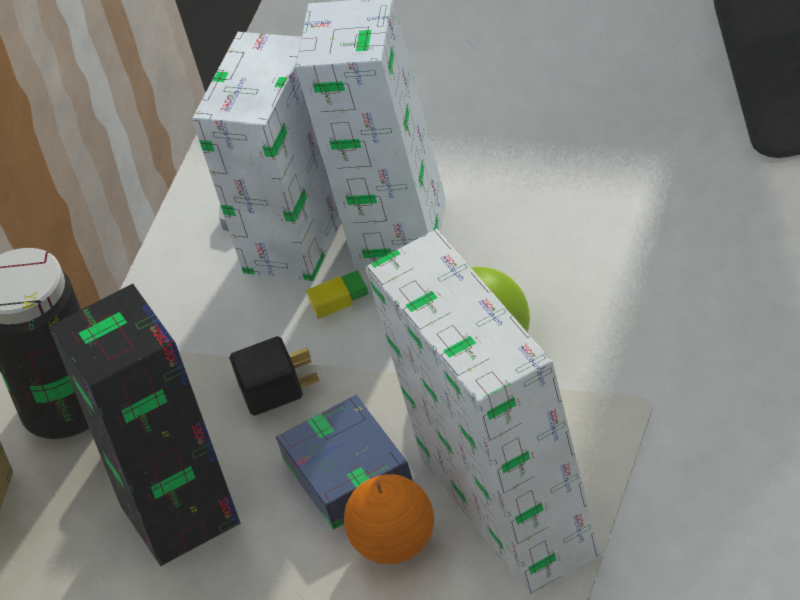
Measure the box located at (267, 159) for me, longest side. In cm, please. 20
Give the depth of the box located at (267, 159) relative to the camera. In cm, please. 250
